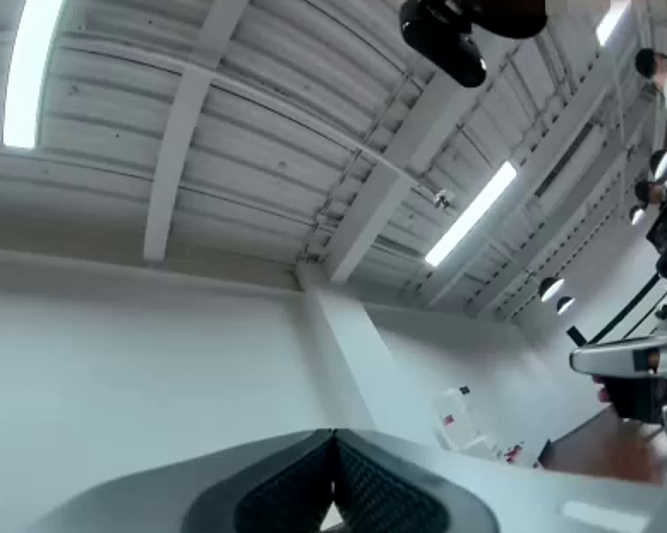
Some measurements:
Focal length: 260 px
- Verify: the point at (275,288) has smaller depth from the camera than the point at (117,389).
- No.
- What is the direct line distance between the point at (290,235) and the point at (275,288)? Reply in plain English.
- From the point at (290,235) to the point at (275,288) it is 0.47m.
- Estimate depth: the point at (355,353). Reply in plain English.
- Judging by eye, the point at (355,353) is 1.83m from the camera.
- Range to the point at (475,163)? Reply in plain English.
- Seen from the camera, the point at (475,163) lies at a depth of 2.31m.
